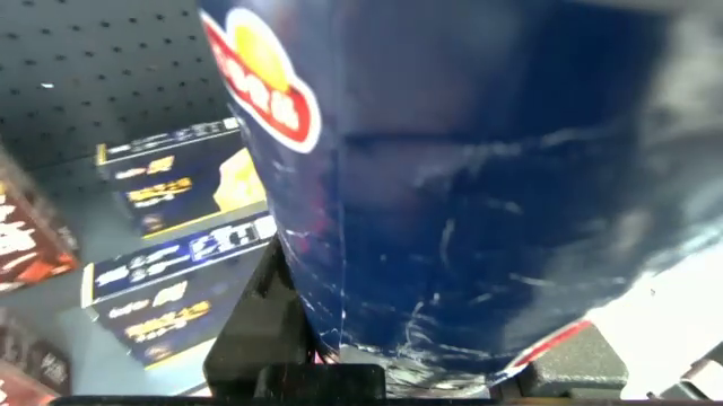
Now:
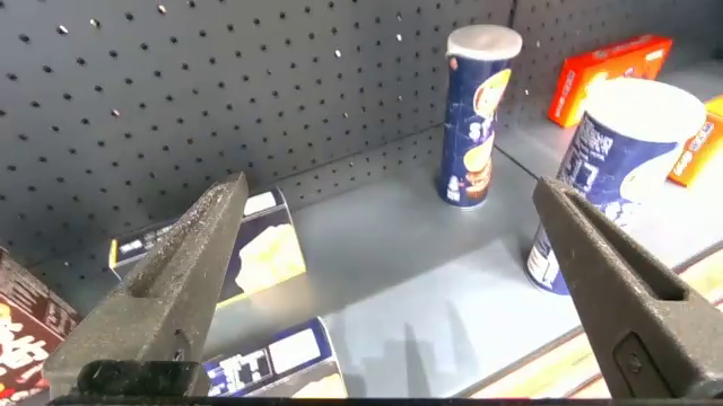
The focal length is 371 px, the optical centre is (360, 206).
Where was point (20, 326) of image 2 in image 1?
[13, 209]
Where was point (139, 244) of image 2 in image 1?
[127, 147]
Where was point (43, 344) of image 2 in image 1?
[31, 232]
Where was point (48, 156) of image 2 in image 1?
[35, 59]
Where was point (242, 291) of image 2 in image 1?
[219, 209]
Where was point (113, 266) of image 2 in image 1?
[102, 164]
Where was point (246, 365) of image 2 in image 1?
[235, 233]
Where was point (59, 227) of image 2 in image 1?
[39, 136]
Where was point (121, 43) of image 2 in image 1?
out of view
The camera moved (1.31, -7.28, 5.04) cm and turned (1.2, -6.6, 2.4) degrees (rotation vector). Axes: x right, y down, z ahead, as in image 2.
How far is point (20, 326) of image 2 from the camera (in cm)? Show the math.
Same point in image 1: (13, 209)
Lens distortion: small
Corrected for the turn = (13, 209) rotated by (-1.2, 6.6, -2.4) degrees = (86, 229)
Disparity in y = 229 - 326 = -97 px
Pixels from centre = 229 - 206 = 23 px
Depth = (focal length * move down - pixels from centre * move ahead) / disparity = (371 * (-7.28) - 23 * 5.04) / (-97) = (-2700.88 - 115.92) / (-97) = -2816.8 / (-97) = 29.0 cm
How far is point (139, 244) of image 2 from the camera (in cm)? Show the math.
Same point in image 1: (127, 147)
Lens distortion: small
Corrected for the turn = (127, 147) rotated by (-1.2, 6.6, -2.4) degrees = (181, 167)
Disparity in y = 167 - 244 = -77 px
Pixels from centre = 167 - 206 = -39 px
Depth = (focal length * move down - pixels from centre * move ahead) / disparity = (371 * (-7.28) - (-39) * 5.04) / (-77) = (-2700.88 - (-196.56)) / (-77) = -2504.32 / (-77) = 32.5 cm
